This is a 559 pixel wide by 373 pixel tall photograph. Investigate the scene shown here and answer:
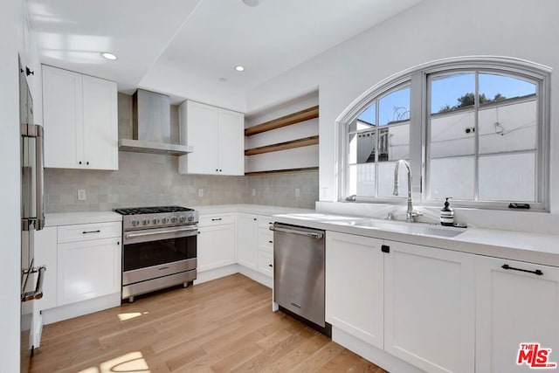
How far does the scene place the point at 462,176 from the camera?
2.02 m

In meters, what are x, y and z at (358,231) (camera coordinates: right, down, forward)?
(0.58, 0.33, 1.84)

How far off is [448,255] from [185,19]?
231 centimetres

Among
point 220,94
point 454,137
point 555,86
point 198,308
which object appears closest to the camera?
point 555,86

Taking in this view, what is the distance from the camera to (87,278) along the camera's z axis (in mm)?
2430

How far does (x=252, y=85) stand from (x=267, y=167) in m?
1.24

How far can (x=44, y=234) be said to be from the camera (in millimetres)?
2217

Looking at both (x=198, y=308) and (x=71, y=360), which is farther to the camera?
(x=198, y=308)

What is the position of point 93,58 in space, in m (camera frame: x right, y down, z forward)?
(-1.72, -1.18, 2.33)

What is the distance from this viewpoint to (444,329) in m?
1.44

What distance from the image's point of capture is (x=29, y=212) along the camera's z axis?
119 centimetres

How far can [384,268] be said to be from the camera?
5.56ft

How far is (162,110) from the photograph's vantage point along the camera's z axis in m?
3.20

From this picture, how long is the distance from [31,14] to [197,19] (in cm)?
115

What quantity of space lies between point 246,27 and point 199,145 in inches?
66.1

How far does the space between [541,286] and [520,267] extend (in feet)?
0.34

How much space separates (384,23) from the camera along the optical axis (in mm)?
2330

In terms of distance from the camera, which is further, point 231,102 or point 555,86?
point 231,102

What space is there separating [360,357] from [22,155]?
7.63 feet

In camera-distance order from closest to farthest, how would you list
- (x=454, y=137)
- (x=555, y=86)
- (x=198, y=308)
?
(x=555, y=86) < (x=454, y=137) < (x=198, y=308)

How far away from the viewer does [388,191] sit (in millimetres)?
2520

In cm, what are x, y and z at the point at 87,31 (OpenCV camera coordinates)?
(-145, -118, 191)

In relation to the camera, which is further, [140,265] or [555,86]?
[140,265]
